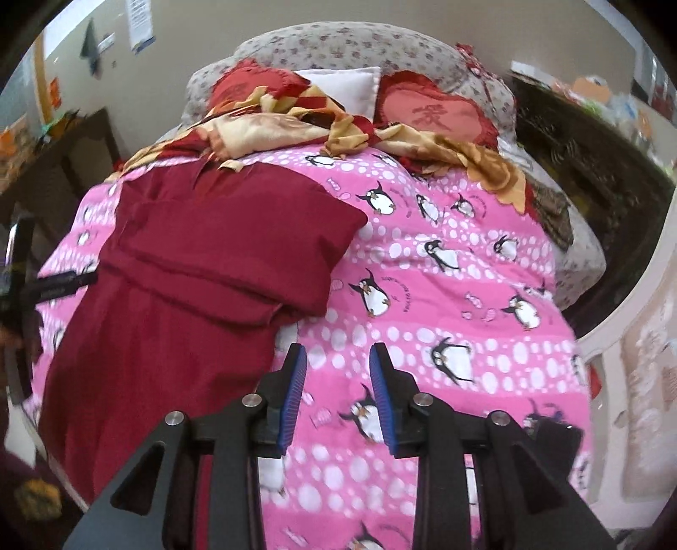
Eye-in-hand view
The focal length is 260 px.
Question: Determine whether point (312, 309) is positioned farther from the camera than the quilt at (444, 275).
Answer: No.

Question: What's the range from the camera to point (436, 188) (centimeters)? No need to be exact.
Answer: That's 47 cm.

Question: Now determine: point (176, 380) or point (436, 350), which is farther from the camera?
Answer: Farther: point (436, 350)

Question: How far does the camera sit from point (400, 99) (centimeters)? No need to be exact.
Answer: Estimated at 68 cm.

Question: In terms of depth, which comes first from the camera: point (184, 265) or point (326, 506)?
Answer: Pretty sure it's point (326, 506).

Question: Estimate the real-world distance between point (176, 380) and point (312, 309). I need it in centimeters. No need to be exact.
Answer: Straight line: 15 cm.

